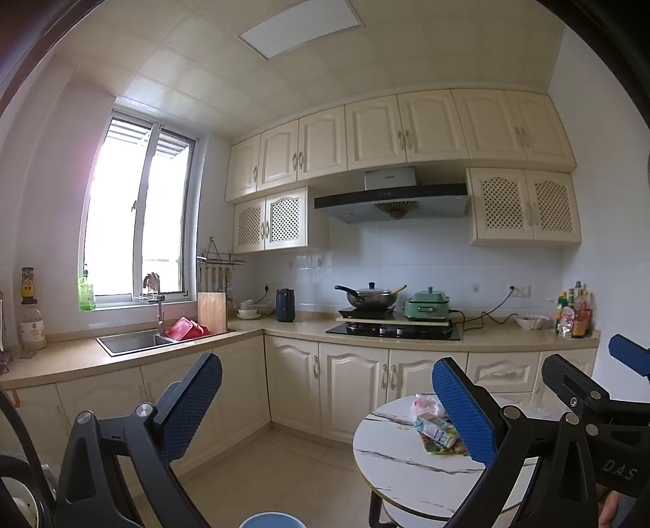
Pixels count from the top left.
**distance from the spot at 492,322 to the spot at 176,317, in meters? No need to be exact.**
2.33 meters

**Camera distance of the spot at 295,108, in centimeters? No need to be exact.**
185 centimeters

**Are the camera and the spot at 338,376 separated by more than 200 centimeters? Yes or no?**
no

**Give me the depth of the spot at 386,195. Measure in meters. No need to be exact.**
1.49 meters

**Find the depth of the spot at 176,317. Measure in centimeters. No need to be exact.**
170 centimeters

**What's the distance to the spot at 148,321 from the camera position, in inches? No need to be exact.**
59 inches

